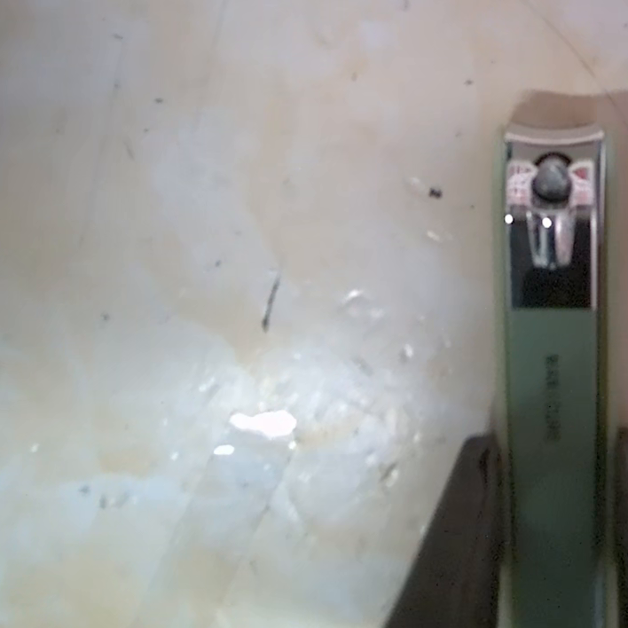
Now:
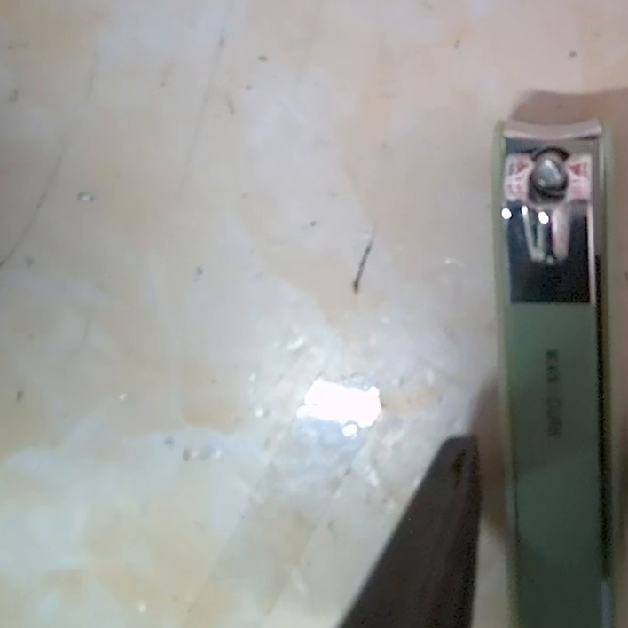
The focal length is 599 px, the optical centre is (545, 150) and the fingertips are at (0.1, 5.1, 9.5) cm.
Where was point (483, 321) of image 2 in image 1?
[395, 351]
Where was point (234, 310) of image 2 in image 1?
[143, 355]
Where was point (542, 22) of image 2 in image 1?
[437, 51]
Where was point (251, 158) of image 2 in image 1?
[152, 201]
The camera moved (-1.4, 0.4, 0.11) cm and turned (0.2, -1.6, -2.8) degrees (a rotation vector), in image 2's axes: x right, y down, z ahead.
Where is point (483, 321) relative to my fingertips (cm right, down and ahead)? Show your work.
In image 1: (395, 351)
Lens distortion: small
Corrected for the turn = (395, 351) rotated by (-0.2, 1.6, 2.8) degrees = (403, 345)
Disparity in x = 403 - 483 = -80 px
Pixels from centre = 403 - 545 = -142 px
Depth = (focal length · move right - pixels from centre · move ahead) / disparity = (599 · (-1.4) - (-142) · 0.11) / (-80) = (-838.6 - (-15.62)) / (-80) = -822.98 / (-80) = 10.3 cm
Right of the camera ≈ -1.1 cm
Down from the camera ≈ 2.7 cm
Offset = (right, down, depth) - fingertips = (-1.1, 2.7, 10.3) - (0.1, 5.1, 9.5) = (-1.2, -2.4, 0.8) cm
Between the fingers? no
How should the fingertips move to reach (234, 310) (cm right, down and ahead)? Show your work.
In image 1: (143, 355)
Lens distortion: small
Corrected for the turn = (143, 355) rotated by (-0.2, 1.6, 2.8) degrees = (157, 334)
Disparity in x = 157 - 234 = -77 px
Pixels from centre = 157 - 545 = -388 px
Depth = (focal length · move right - pixels from centre · move ahead) / disparity = (599 · (-1.4) - (-388) · 0.11) / (-77) = (-838.6 - (-42.68)) / (-77) = -795.92 / (-77) = 10.3 cm
Right of the camera ≈ -5.4 cm
Down from the camera ≈ 2.6 cm
Offset = (right, down, depth) - fingertips = (-5.4, 2.6, 10.3) - (0.1, 5.1, 9.5) = (-5.5, -2.5, 0.8) cm
Between the fingers? no
